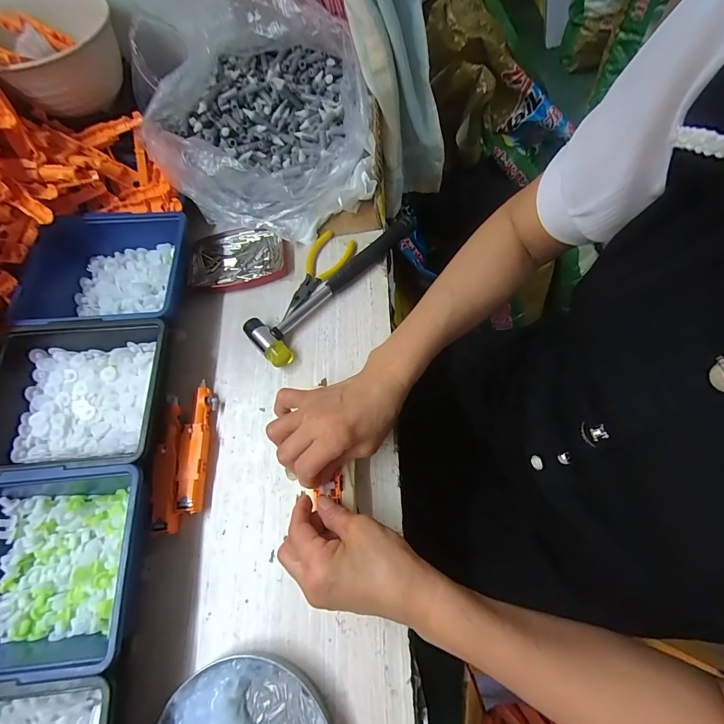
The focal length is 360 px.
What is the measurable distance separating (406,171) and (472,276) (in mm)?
316

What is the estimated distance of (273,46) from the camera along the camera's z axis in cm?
46.4

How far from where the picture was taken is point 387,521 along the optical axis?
32.2 centimetres

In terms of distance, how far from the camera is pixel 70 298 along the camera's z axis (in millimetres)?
431

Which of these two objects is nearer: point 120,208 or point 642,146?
point 642,146

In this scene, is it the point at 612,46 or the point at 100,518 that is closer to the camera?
the point at 100,518

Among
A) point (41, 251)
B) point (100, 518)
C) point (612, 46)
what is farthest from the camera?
point (612, 46)

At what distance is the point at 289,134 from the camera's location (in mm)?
485

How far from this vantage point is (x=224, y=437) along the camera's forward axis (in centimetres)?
37.2

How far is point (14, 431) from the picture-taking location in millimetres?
353

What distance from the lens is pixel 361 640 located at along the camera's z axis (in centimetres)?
28.8

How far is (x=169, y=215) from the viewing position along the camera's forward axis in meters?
0.429

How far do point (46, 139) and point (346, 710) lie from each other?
2.108 ft

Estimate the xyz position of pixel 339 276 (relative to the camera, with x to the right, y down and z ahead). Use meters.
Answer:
(-0.026, -0.096, 0.409)

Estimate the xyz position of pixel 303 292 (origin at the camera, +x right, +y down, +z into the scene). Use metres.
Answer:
(-0.068, -0.080, 0.420)

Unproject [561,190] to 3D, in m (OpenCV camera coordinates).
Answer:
(0.147, -0.126, 0.267)

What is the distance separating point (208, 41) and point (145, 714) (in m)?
0.709

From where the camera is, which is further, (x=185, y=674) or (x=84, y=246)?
(x=84, y=246)

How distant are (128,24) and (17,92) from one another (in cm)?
15.5

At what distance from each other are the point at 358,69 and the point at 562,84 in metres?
1.459

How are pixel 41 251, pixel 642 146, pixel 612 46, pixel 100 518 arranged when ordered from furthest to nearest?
pixel 612 46, pixel 41 251, pixel 100 518, pixel 642 146

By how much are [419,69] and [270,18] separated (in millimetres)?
180

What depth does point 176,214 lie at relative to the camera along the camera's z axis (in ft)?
1.406
